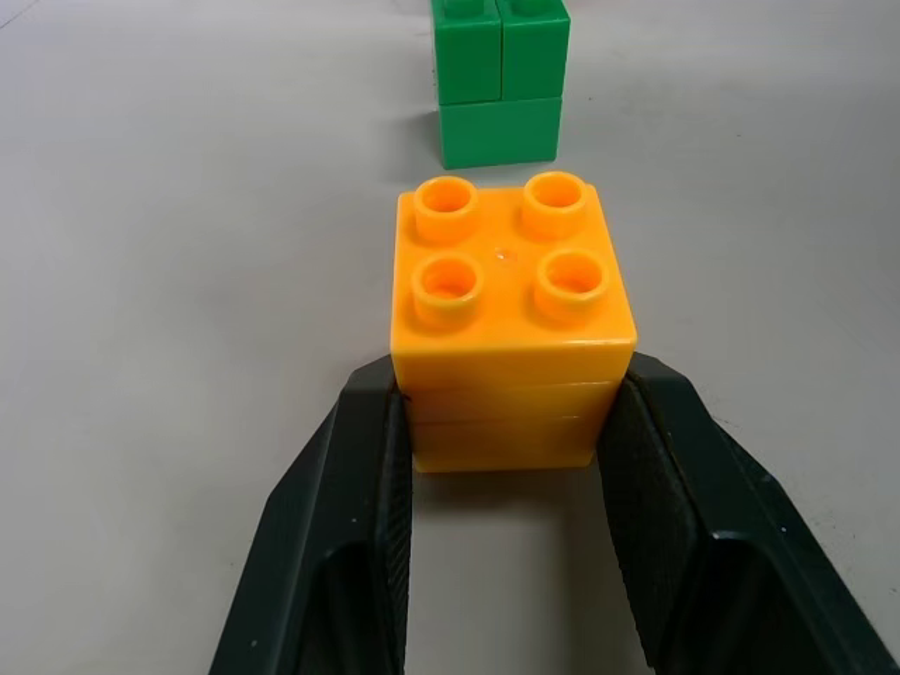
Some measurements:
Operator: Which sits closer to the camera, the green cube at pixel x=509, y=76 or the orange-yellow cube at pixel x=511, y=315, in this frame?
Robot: The orange-yellow cube.
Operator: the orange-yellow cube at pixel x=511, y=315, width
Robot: 33 mm.
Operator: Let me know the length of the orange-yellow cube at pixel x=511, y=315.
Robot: 47 mm.
